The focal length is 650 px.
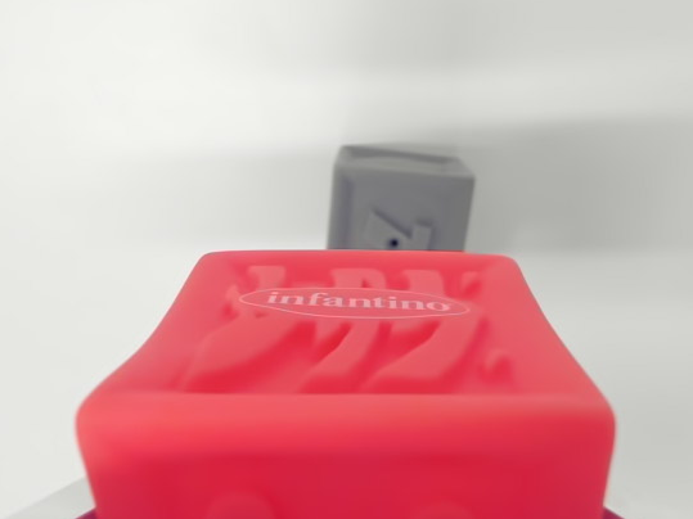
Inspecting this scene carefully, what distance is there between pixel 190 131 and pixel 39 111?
0.067 metres

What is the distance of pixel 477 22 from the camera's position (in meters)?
0.277

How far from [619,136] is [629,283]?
0.070 meters

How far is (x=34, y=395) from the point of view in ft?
1.105

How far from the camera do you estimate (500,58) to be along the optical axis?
28.0 cm

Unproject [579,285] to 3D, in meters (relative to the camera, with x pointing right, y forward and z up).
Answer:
(0.111, 0.308, -0.013)

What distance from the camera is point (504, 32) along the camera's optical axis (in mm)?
277

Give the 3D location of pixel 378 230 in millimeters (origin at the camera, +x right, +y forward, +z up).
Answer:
(12, 251, 11)

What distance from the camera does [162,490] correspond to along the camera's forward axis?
0.072 m

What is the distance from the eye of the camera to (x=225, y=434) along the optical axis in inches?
2.72

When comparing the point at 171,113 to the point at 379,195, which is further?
the point at 171,113

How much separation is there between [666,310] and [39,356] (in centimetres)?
30.7

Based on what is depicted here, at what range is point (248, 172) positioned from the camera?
30.0 cm

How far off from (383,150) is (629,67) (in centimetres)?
11.1

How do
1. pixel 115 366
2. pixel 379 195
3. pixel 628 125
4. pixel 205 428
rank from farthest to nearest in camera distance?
pixel 115 366, pixel 628 125, pixel 379 195, pixel 205 428

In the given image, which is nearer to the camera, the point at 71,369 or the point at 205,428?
the point at 205,428

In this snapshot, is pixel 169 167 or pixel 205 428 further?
pixel 169 167

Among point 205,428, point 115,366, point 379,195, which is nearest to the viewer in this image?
point 205,428

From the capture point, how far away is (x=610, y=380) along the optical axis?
320 millimetres

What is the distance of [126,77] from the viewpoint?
29.0 cm

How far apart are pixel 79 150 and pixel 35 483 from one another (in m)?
0.181

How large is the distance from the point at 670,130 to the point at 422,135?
0.109 m

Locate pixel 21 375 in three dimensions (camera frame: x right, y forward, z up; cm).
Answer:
(-16.3, 33.4, -5.8)
